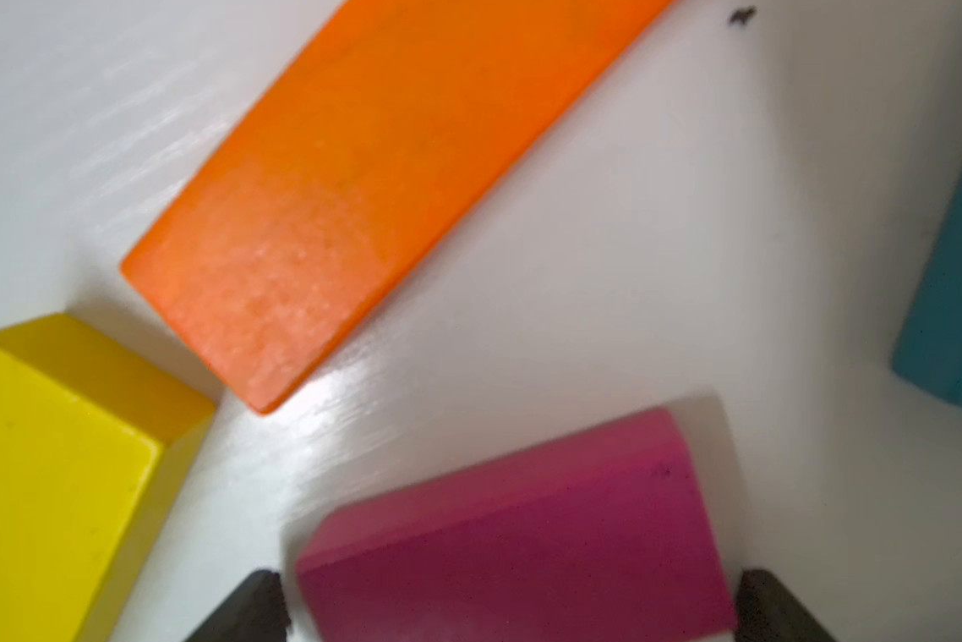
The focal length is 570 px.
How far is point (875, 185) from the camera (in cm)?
8.5
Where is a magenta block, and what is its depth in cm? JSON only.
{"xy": [538, 565], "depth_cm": 8.1}
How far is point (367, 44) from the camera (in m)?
0.07
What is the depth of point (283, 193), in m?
0.08
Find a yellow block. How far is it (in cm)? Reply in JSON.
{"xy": [76, 431], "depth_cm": 8.0}
